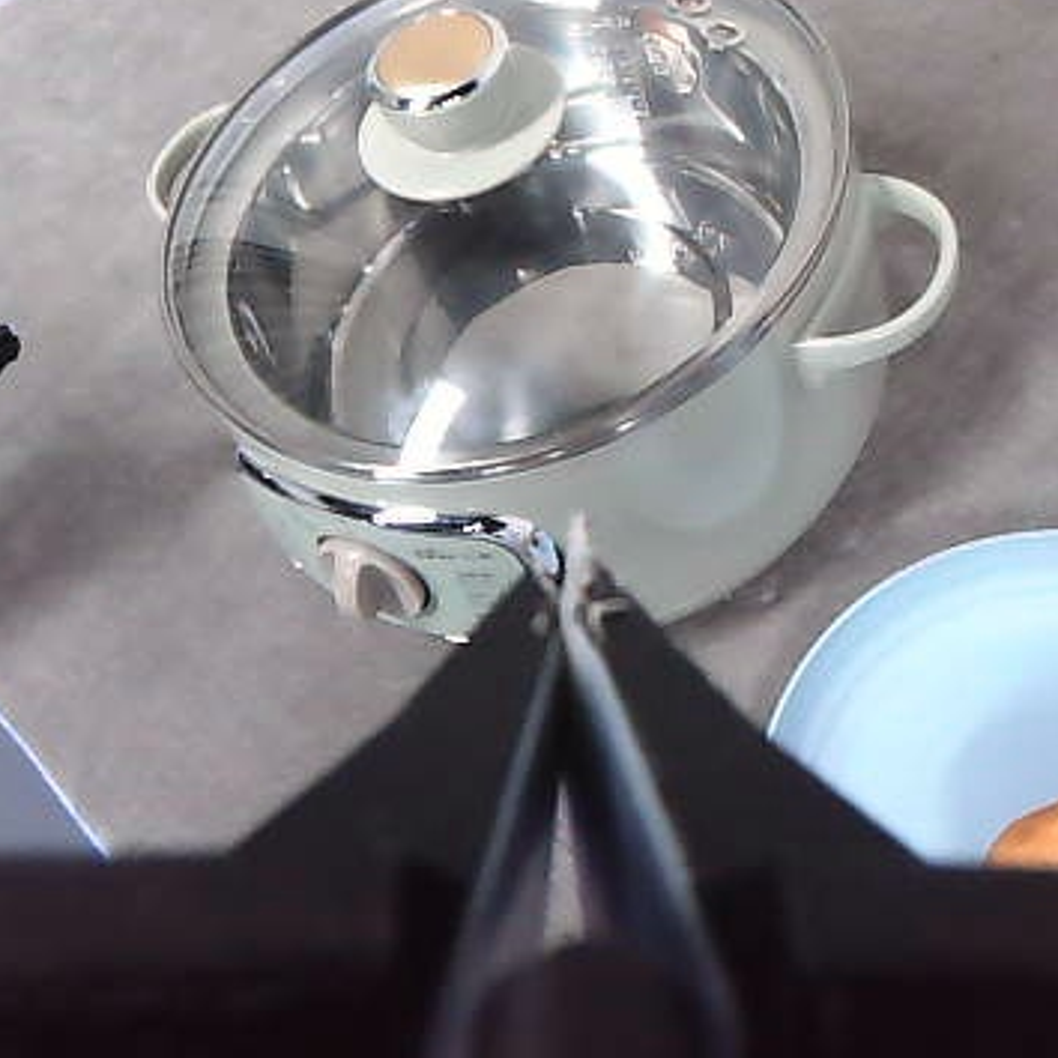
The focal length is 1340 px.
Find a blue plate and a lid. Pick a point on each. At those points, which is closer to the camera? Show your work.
Blue plate: at (1017, 667), depth ≈ 44.3 cm
Lid: at (396, 243), depth ≈ 52.2 cm
Comparison: 44.3 < 52.2
Closer: blue plate
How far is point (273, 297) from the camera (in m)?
0.48
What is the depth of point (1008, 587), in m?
0.45
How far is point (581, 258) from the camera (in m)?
0.57
